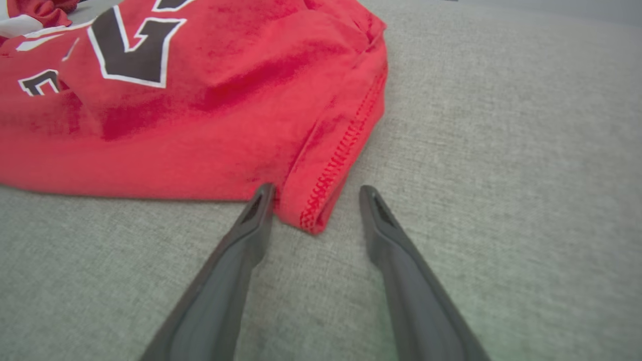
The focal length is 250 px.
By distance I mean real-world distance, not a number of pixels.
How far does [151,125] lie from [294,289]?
115 millimetres

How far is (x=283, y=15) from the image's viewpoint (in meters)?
0.15

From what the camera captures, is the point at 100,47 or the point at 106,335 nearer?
the point at 106,335

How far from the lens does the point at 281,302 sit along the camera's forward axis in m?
0.08

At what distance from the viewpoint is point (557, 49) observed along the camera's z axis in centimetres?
16.3

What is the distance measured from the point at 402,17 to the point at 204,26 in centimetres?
15.6

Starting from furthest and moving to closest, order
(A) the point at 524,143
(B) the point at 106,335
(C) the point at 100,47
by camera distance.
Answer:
(C) the point at 100,47 > (A) the point at 524,143 > (B) the point at 106,335

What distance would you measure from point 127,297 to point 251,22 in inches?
5.74

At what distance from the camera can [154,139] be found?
0.12 m

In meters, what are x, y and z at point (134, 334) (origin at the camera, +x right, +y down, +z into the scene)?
(-0.062, 0.052, 0.079)

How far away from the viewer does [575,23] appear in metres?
0.20

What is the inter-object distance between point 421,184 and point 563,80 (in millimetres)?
125

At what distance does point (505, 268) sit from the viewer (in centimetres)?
8.3

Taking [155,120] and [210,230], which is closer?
[210,230]

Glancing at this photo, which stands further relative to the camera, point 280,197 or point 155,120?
point 155,120

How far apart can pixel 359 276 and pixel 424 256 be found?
0.080ft

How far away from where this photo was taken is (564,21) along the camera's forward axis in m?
0.20

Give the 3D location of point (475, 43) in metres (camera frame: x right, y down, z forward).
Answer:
(0.107, -0.094, 0.167)

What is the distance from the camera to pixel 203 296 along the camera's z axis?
0.203 ft

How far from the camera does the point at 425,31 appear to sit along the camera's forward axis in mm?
181

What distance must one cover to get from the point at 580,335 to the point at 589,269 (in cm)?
2.3

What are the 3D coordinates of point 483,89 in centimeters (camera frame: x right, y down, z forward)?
(9.1, -4.9, 13.5)

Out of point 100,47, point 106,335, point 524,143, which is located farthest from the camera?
point 100,47
